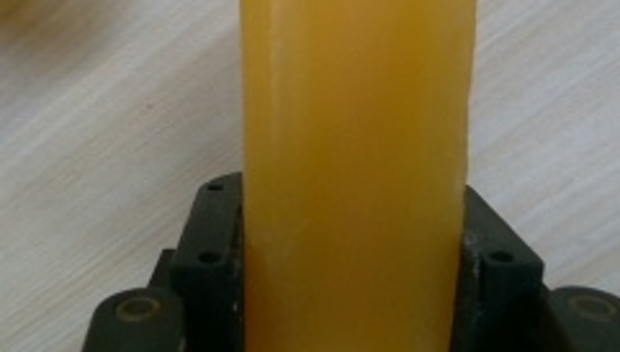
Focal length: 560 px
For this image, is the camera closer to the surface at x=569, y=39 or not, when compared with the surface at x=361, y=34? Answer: no
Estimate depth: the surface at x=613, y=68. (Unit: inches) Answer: 7.5
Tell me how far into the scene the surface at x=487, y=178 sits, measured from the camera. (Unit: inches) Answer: 7.6
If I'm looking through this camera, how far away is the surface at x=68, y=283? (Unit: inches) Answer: 7.2
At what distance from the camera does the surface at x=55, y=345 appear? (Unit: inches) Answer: 7.3
